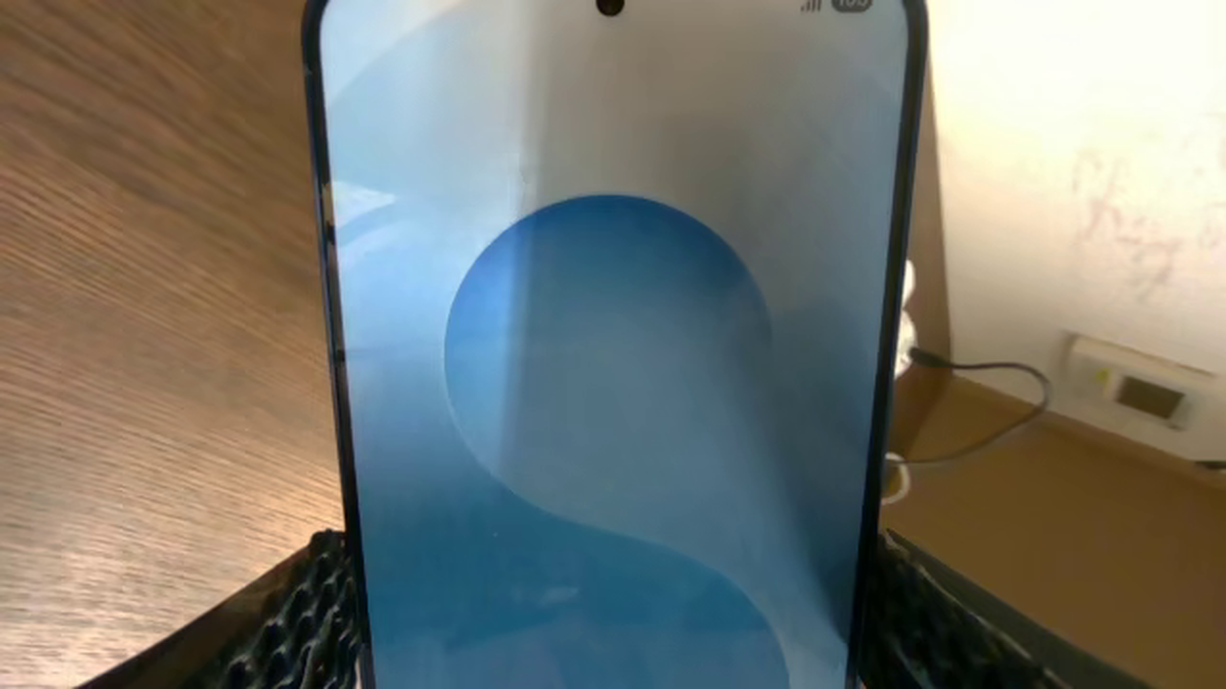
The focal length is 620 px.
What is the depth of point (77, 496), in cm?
19.3
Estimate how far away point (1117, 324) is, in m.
0.634
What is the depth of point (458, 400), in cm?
8.1
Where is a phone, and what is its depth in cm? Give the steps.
Pixel: (615, 169)
Endpoints: (330, 344), (893, 344)
Apparent size = 893 - 330 = 563 px
Real size: about 7.3 cm
Depth = focal length * real size / apparent size = 620 * 7.3 / 563 = 8.0 cm
